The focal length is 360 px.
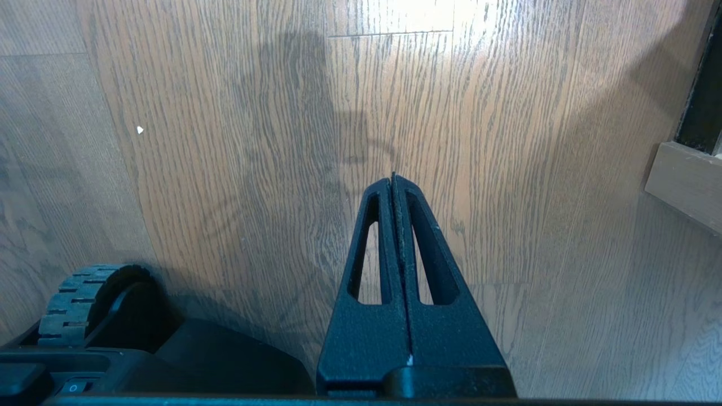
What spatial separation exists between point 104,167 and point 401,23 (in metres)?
0.38

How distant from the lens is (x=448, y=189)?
0.43 meters

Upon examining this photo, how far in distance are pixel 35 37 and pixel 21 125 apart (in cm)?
10.4

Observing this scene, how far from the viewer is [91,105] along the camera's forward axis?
401 millimetres

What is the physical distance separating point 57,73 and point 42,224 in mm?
204

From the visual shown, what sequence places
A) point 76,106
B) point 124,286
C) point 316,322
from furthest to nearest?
point 316,322
point 124,286
point 76,106

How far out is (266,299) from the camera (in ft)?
1.66

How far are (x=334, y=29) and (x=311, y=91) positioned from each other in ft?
0.22

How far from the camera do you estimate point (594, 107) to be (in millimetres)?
393

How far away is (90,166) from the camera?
0.43 metres

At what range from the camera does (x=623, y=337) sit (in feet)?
1.68

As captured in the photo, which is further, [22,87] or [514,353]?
[514,353]

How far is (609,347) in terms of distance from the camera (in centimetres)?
51.9

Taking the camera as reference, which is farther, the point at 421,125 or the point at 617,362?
the point at 617,362

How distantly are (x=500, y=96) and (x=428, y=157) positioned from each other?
100 mm

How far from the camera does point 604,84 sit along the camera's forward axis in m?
0.38

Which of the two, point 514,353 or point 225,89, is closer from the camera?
point 225,89

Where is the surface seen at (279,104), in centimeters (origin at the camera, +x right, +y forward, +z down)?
(-8.7, 39.9, -10.3)

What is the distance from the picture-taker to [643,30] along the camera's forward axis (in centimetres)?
36.2

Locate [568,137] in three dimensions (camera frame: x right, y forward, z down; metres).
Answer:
(0.237, 0.406, -0.068)

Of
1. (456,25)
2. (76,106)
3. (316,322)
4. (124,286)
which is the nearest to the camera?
(456,25)

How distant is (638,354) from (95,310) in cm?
72.4

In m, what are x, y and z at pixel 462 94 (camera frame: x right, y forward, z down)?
(0.112, 0.392, -0.112)
